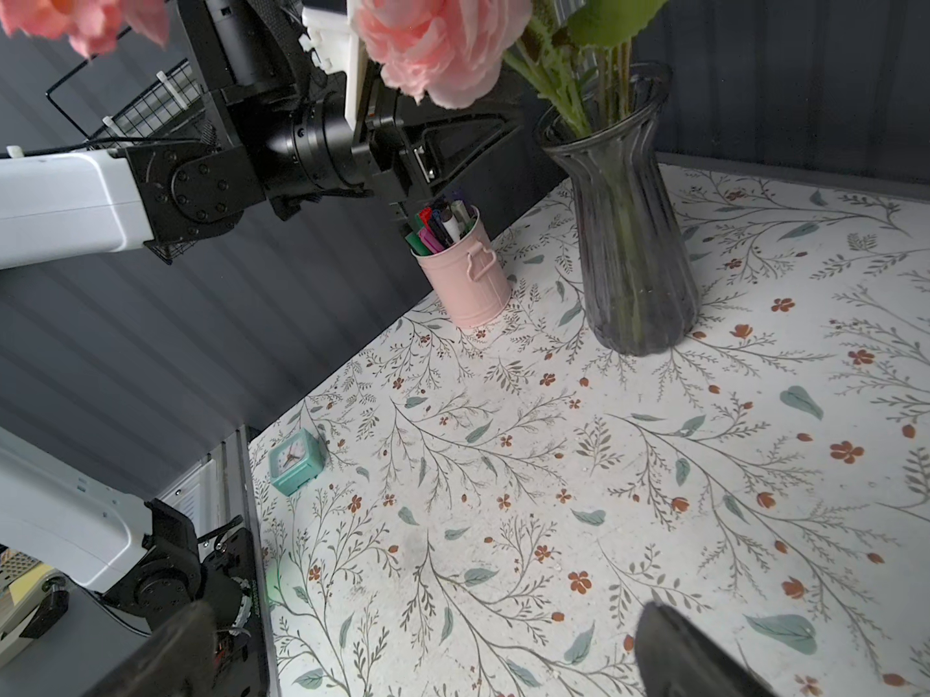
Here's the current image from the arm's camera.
Input: Would the hand remain short of the vase following a 0.6 metres forward move along its axis? Reply YES or NO.
Output: NO
Input: For the tool to point directly at the pink flower at (436,44), does it move up or down in the camera picture? Tell me briefly.
Output: Up from the camera's view.
Input: Is the gripper currently to the right of the vase, so that it must move left? Reply YES or NO.
Output: NO
